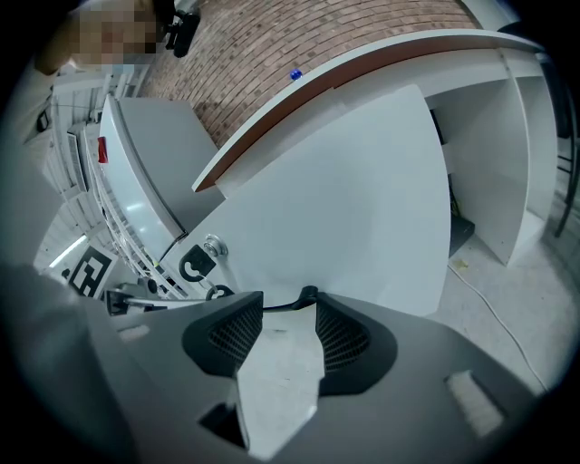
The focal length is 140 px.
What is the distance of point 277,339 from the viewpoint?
1.987 ft

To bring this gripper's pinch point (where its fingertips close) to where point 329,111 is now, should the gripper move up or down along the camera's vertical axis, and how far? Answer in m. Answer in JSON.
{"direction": "up", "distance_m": 0.246}

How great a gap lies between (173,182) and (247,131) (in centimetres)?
49.6

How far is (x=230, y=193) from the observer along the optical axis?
1.037 feet

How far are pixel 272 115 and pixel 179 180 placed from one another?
21.19 inches

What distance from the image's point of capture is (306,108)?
7.40 inches

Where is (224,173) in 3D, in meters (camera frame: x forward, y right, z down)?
(0.291, -0.154, -0.128)

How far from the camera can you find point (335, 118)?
0.613 feet

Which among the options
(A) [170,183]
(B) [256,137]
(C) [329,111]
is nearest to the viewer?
(C) [329,111]

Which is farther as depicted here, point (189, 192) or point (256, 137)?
point (189, 192)

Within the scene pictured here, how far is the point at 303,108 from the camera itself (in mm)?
189

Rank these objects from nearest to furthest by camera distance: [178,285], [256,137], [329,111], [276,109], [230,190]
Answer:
1. [276,109]
2. [329,111]
3. [256,137]
4. [230,190]
5. [178,285]

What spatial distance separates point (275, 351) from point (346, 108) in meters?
0.92

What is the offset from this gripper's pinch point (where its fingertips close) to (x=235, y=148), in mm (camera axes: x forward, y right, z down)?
(105, -89, -193)

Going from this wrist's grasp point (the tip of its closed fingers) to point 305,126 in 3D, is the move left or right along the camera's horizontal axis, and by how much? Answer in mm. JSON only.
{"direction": "right", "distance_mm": 34}

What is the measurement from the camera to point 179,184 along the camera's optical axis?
0.48m

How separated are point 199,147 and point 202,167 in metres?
0.15

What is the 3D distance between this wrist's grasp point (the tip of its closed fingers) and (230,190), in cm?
28.6

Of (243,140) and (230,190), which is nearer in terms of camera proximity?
(243,140)

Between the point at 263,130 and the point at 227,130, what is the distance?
78.3 centimetres

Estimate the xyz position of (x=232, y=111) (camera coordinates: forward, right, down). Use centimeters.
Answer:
(65.8, -35.6, -72.1)

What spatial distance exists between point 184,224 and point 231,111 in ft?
2.43

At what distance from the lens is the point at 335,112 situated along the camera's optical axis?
18.2 centimetres

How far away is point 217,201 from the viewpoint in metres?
0.63

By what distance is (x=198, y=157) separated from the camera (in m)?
0.60

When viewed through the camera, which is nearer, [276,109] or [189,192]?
[276,109]

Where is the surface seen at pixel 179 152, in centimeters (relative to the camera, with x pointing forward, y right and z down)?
(50.5, -52.8, -36.2)
